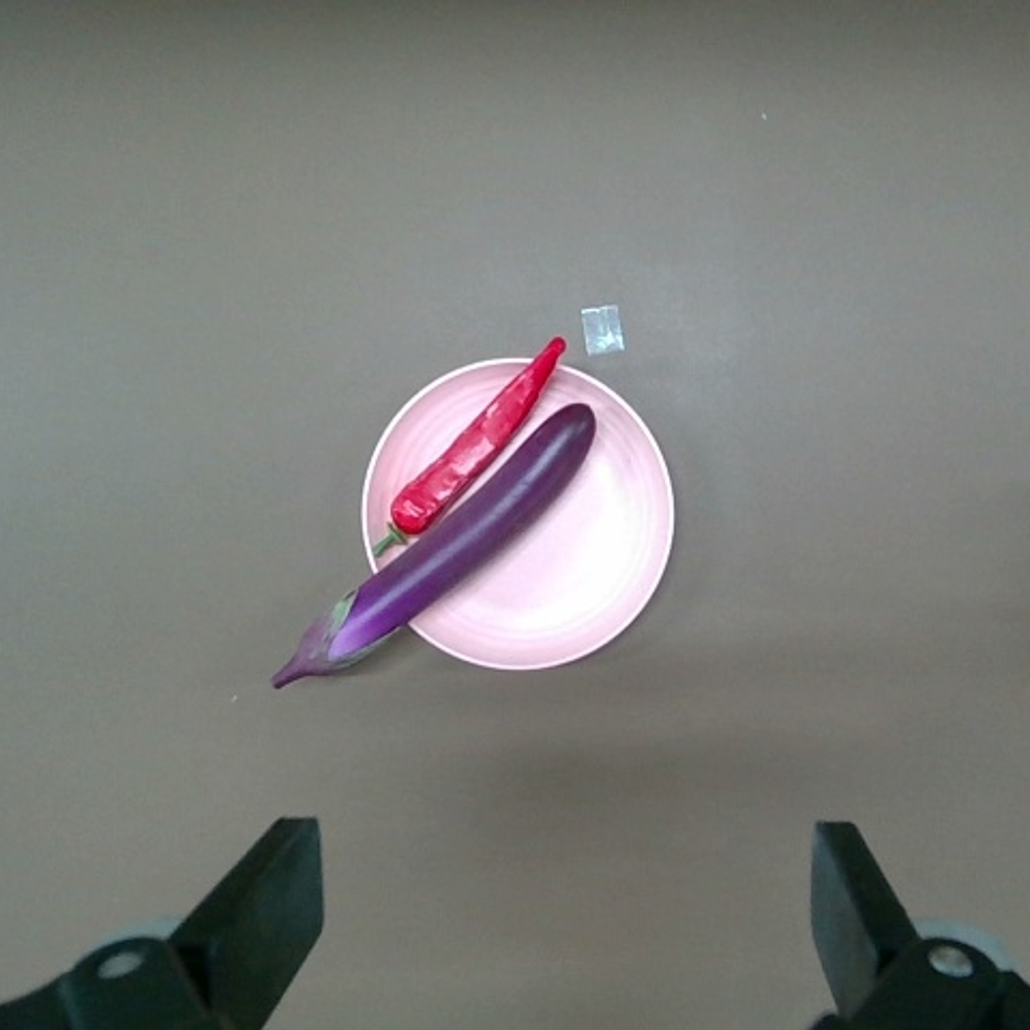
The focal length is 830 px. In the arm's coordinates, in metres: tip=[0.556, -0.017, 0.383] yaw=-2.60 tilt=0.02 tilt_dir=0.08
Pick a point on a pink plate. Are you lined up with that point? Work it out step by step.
Pink plate: at (584, 569)
Spot straight below the gripper: (616, 573)
Offset right in the image ≈ -0.020 m
Offset up in the image ≈ 0.002 m
Image right, in the arm's axes = (cos(yaw), sin(yaw)) = (cos(-2.60), sin(-2.60)) = (-0.857, -0.516)
Image up, in the arm's axes = (-sin(yaw), cos(yaw)) = (0.516, -0.857)
Move = offset right * image right + offset up * image up = -0.020 * (-0.857, -0.516) + 0.002 * (0.516, -0.857) = (0.018, 0.009) m
Goal = tip + move = (0.556, -0.017) + (0.018, 0.009) = (0.574, -0.008) m
Length of the move = sqrt(0.018^2 + 0.009^2) = 0.02012 m
Lined up (within 0.02 m)? 0.02012 >= 0.02, so no
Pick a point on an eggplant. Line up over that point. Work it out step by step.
Eggplant: at (466, 537)
Spot straight below the gripper: (616, 573)
Offset right in the image ≈ -0.087 m
Offset up in the image ≈ 0.029 m
Image right, in the arm's axes = (cos(yaw), sin(yaw)) = (cos(-2.60), sin(-2.60)) = (-0.857, -0.516)
Image up, in the arm's axes = (-sin(yaw), cos(yaw)) = (0.516, -0.857)
Move = offset right * image right + offset up * image up = -0.087 * (-0.857, -0.516) + 0.029 * (0.516, -0.857) = (0.090, 0.020) m
Goal = tip + move = (0.556, -0.017) + (0.090, 0.020) = (0.646, 0.003) m
Length of the move = sqrt(0.090^2 + 0.020^2) = 0.092 m
Already lined up (within 0.02 m)? 0.092 >= 0.02, so no
